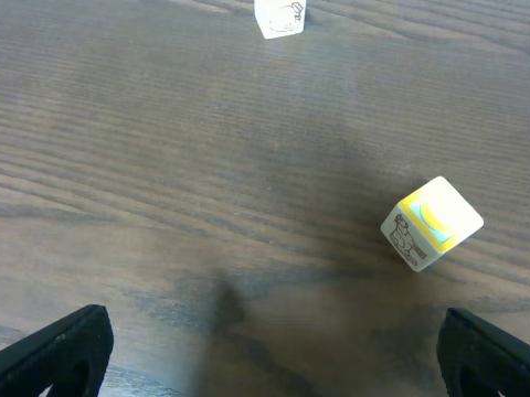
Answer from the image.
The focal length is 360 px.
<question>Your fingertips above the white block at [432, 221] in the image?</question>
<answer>no</answer>
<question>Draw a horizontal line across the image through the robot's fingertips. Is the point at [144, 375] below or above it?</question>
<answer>below</answer>
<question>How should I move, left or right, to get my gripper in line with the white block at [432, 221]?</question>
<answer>right</answer>
